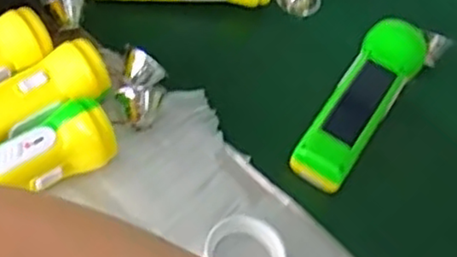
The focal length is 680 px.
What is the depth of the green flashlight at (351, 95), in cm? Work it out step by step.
Endpoints: (410, 23), (309, 184)
Actual span ≈ 15.2 cm
Span in pixels = √((410 - 309)² + (184 - 23)²) = 190 px
Distance from the camera = focal length · actual span / span in pixels = 680 · 15.2 / 190 = 54.4 cm
